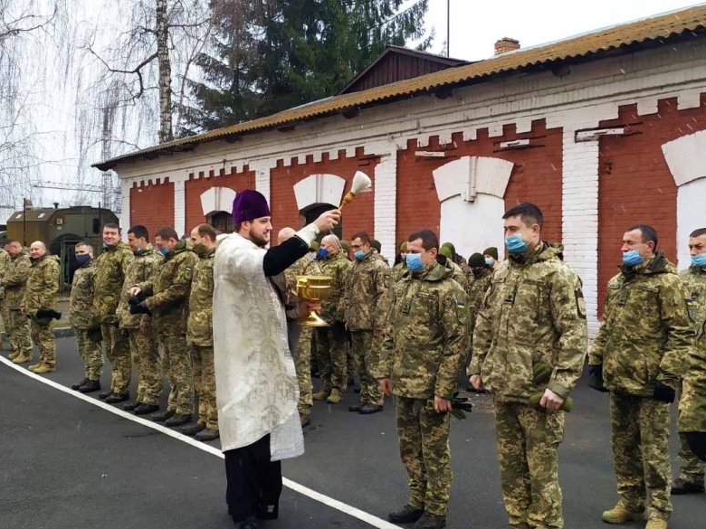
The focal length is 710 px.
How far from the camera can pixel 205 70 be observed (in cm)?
2493

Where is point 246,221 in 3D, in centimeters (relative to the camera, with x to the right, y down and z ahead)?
(-63, -25, 421)

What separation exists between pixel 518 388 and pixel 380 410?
4151 mm

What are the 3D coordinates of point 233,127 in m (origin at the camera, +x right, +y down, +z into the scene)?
(-2.90, -3.33, 17.21)

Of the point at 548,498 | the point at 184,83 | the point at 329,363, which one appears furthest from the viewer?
the point at 184,83

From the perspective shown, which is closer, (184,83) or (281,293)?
(281,293)

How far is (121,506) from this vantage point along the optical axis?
4810 millimetres

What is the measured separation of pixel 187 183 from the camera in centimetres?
1844

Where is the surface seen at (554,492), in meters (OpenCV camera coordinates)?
(1.08, 1.23, 3.82)

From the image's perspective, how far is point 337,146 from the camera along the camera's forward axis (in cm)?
1390

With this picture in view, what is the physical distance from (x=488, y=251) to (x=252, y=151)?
7.94 meters

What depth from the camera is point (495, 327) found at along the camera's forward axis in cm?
417

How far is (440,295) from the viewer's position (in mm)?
4508

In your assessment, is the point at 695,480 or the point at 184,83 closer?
the point at 695,480

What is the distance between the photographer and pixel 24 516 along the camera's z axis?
15.2 feet

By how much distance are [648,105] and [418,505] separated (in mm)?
6919

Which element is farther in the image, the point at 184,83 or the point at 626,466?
the point at 184,83

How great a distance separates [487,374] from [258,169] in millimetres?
12556

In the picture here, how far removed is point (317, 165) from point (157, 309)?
7855mm

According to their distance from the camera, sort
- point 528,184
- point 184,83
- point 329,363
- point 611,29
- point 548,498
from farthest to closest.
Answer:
point 184,83
point 611,29
point 528,184
point 329,363
point 548,498

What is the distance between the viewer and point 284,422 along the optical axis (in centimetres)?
418

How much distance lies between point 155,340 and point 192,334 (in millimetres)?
1331

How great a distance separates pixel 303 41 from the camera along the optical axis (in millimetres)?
24587
